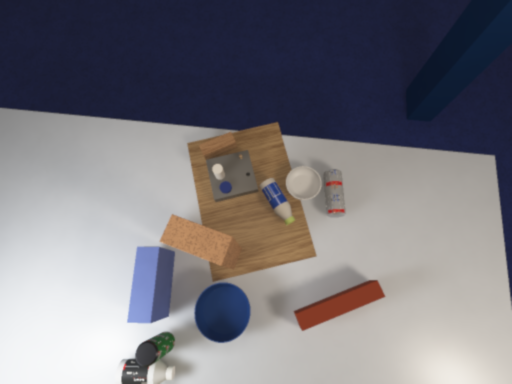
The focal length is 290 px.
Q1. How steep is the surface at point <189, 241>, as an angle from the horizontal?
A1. Around 0°

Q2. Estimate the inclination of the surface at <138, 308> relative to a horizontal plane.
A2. Around 0°

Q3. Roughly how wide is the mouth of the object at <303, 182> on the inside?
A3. Around 0.10 meters

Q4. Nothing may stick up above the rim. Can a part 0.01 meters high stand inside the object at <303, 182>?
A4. Yep

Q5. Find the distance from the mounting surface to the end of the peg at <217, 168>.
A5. Around 0.05 meters

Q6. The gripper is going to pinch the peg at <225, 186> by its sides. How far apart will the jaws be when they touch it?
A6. Around 0.04 meters

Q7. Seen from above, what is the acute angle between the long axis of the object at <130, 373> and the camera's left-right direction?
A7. Around 0°

